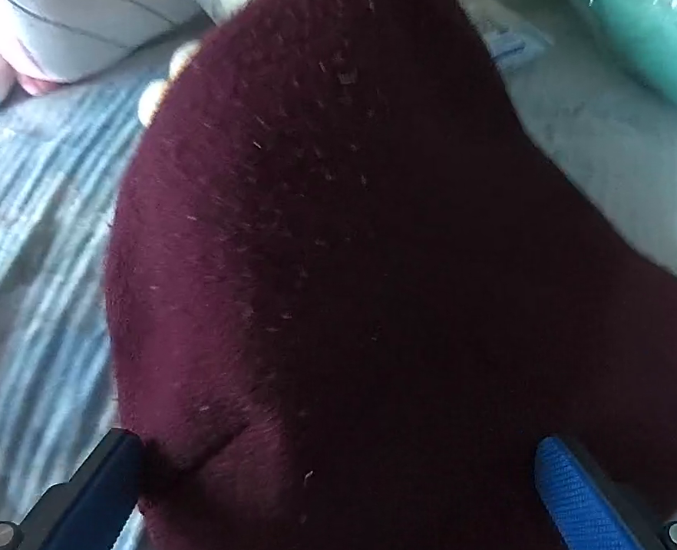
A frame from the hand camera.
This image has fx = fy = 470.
Give me the range from the camera to the spot at (516, 137). Answer in centimetres. Answer: From where the picture was taken, the spot at (516, 137) is about 14.1 centimeters away.
is the spot at (538, 500) nearer to camera compared to the spot at (40, 19)
Reply YES or NO. Answer: YES
If I'm looking through this camera, how far away is the maroon felt hat at pixel (351, 231) in centimetres? Answer: Relative to the camera, the maroon felt hat at pixel (351, 231) sits at a depth of 10.8 centimeters.
Can you tell how far the spot at (311, 519) is from the camera in centimetres? Answer: In this image, the depth of the spot at (311, 519) is roughly 9.4 centimeters.
Please report the distance between the lens and the spot at (665, 21). Answer in centimetres. Answer: Looking through the camera, the spot at (665, 21) is about 14.4 centimeters away.
What distance separates the spot at (432, 126) from the camera in centimetres? Answer: The estimated depth of the spot at (432, 126) from the camera is 12.2 centimeters.
Could you work out the distance between the spot at (665, 21) and the maroon felt hat at pixel (351, 231) in centimetres? Answer: The distance of the spot at (665, 21) from the maroon felt hat at pixel (351, 231) is about 17.2 centimeters.
Is the spot at (227, 328) less than 21 centimeters from the camera? Reply YES or NO. Answer: YES
